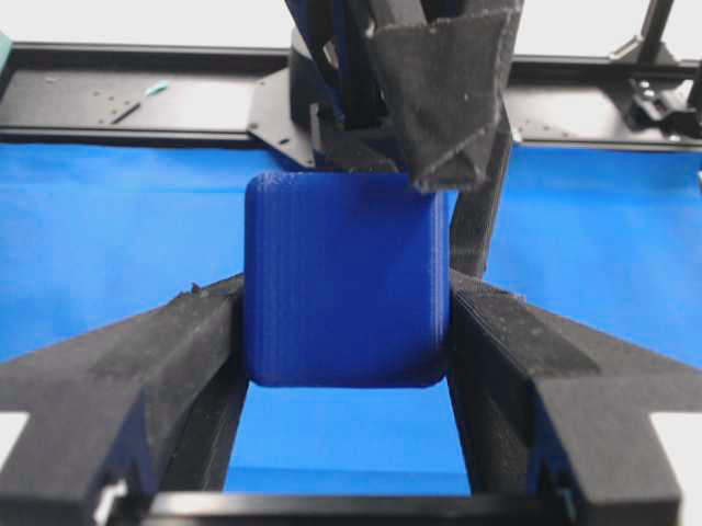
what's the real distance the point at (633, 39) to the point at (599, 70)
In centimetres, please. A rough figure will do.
5 cm
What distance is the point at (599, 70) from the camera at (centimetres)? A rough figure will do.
75 cm
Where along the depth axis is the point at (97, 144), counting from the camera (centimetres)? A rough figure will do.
64 cm
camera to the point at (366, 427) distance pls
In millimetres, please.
438 mm
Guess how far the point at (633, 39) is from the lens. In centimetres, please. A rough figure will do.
74 cm
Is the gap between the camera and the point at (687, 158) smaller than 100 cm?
yes
